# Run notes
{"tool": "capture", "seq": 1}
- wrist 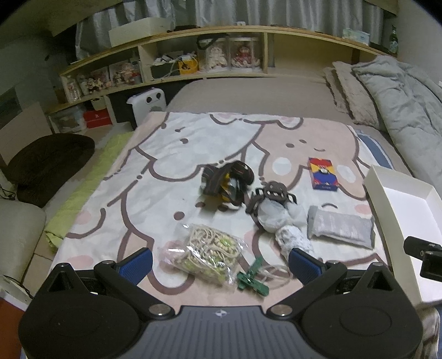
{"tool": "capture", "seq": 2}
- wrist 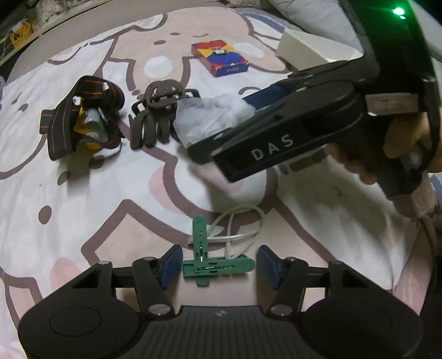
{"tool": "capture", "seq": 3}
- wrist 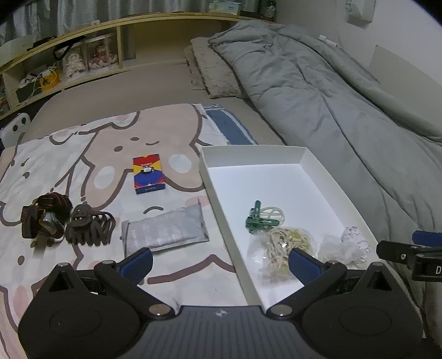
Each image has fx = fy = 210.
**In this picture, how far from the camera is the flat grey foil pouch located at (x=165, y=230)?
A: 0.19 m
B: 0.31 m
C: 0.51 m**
B: 0.31 m

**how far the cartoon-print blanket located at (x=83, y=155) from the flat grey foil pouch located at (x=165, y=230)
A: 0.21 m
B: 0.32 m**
B: 0.32 m

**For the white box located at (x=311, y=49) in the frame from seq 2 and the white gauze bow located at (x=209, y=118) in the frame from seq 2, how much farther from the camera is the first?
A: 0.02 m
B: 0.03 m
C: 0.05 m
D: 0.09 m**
C: 0.05 m

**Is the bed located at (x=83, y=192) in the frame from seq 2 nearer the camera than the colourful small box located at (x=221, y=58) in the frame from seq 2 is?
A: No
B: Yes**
B: Yes

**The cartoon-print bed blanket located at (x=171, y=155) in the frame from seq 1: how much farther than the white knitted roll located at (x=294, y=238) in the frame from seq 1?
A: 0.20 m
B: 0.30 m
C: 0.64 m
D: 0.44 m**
A: 0.20 m

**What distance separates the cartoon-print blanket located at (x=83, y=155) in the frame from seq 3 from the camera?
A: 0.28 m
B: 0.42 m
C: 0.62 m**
B: 0.42 m

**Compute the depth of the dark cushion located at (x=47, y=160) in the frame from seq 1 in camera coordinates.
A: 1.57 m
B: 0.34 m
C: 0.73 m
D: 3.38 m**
C: 0.73 m

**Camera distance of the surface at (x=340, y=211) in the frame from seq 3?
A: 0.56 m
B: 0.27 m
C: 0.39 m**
C: 0.39 m

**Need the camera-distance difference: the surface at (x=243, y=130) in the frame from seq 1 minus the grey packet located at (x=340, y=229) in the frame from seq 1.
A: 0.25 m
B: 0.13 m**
A: 0.25 m

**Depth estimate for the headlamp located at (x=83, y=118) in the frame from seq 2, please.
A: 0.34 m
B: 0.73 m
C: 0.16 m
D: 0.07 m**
C: 0.16 m

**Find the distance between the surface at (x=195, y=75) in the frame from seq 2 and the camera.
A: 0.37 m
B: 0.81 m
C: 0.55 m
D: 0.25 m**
D: 0.25 m

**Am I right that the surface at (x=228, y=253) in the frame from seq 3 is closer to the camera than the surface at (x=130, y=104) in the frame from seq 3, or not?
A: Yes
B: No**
A: Yes

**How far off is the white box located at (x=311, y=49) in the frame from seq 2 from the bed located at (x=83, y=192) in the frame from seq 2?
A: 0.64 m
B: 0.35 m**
B: 0.35 m

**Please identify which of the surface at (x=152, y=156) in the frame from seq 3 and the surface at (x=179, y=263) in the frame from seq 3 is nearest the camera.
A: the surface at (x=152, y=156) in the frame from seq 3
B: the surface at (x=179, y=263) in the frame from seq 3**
B: the surface at (x=179, y=263) in the frame from seq 3

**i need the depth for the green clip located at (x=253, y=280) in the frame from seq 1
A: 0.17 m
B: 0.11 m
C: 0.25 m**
C: 0.25 m

